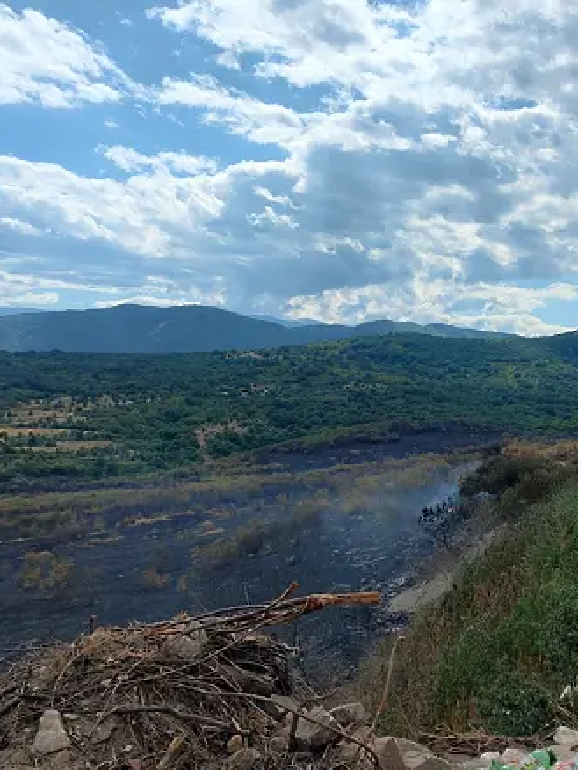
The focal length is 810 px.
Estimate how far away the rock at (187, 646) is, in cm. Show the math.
Opposite edges: (160, 652), (208, 643)
Physical span ≈ 29.0 cm
Apparent span = √((208 − 160)² + (652 − 643)²) = 49 px
Depth = focal length × physical span / apparent span = 810 × 29.0 / 49 = 479.4 cm
